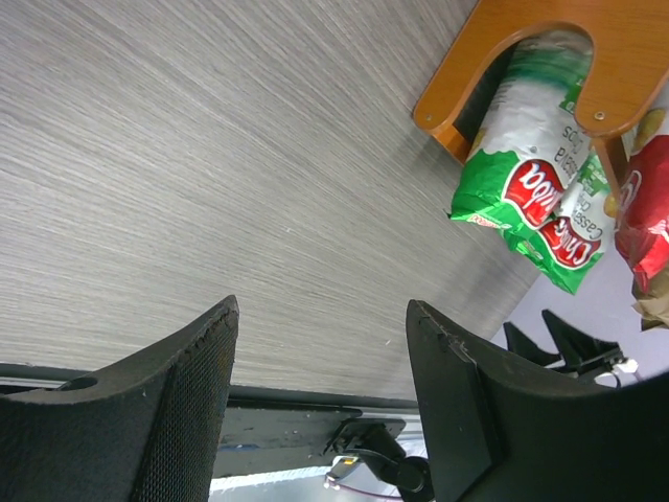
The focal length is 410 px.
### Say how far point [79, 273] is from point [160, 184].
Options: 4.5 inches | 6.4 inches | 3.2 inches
3.2 inches

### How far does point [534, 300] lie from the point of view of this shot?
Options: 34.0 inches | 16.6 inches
34.0 inches

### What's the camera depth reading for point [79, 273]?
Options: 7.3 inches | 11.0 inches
11.0 inches

